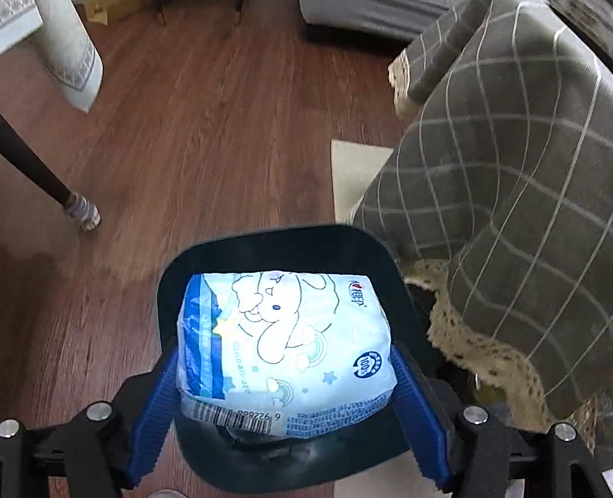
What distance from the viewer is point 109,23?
3.351 ft

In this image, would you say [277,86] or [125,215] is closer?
[125,215]

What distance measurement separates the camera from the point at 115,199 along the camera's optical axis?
625 mm

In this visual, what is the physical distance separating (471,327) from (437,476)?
0.172 metres

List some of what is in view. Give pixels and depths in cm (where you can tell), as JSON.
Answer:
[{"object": "light-blue tissue pack", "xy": [283, 361], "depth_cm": 10.5}, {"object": "wood floor", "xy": [205, 111], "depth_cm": 78.2}, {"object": "dark bin", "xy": [177, 288]}]

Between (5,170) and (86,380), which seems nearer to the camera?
(86,380)

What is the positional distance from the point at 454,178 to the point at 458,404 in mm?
225

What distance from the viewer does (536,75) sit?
0.507ft

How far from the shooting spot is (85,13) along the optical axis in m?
1.015

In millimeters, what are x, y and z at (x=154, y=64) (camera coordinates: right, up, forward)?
(-464, 582, 875)

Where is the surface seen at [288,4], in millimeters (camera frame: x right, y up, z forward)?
(-61, 1058, 1195)

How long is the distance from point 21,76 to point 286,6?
3.657 feet

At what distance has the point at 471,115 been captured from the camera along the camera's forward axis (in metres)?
0.216

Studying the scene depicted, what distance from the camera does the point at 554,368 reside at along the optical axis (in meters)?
0.165

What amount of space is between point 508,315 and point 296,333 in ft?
0.520

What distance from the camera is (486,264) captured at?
19.7 centimetres

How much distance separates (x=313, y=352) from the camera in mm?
109

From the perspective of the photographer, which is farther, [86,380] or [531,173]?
[86,380]
